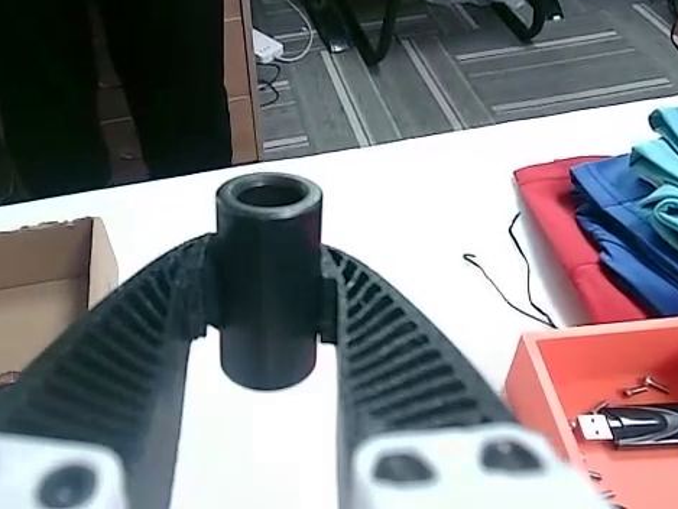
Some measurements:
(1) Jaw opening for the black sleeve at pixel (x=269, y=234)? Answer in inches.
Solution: The width across the black sleeve at pixel (x=269, y=234) works out to 0.8 in.
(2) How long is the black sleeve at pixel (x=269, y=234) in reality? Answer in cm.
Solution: Along its longest axis, the black sleeve at pixel (x=269, y=234) measures 4.8 cm.
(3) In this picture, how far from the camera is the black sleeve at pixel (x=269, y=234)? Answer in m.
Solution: The black sleeve at pixel (x=269, y=234) has a depth from the camera of 0.126 m.
